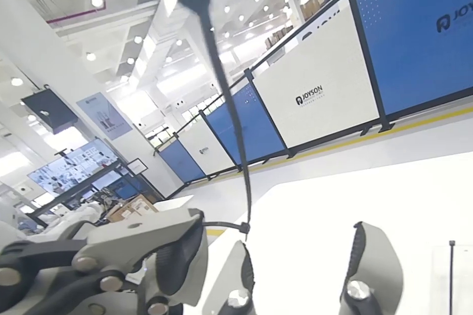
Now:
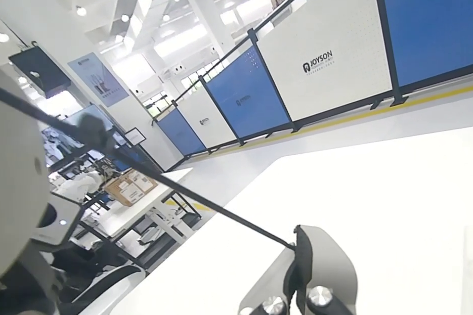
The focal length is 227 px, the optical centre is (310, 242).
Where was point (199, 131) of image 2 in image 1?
[199, 160]
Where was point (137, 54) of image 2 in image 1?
[141, 91]
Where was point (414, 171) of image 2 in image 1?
[395, 196]
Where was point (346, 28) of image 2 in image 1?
[334, 66]
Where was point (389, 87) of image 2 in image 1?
[376, 115]
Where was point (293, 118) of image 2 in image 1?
[288, 145]
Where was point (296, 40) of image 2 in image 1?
[289, 77]
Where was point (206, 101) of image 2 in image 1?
[206, 132]
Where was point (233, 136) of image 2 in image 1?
[231, 163]
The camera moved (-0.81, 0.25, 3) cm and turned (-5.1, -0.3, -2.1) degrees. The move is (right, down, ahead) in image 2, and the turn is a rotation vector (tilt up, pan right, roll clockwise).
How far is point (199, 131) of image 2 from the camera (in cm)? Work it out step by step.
Same point in image 1: (199, 160)
Lens distortion: small
Corrected for the turn = (199, 160) rotated by (5.1, 0.3, 2.1) degrees = (200, 132)
Parallax in x = 200 − 199 = 1 px, too small to triangulate
Estimated depth ≈ 363.9 cm
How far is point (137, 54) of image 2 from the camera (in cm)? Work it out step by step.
Same point in image 1: (141, 91)
Lens distortion: small
Corrected for the turn = (141, 91) rotated by (5.1, 0.3, 2.1) degrees = (138, 54)
Parallax in x = 138 − 137 = 1 px, too small to triangulate
Estimated depth ≈ 414.7 cm
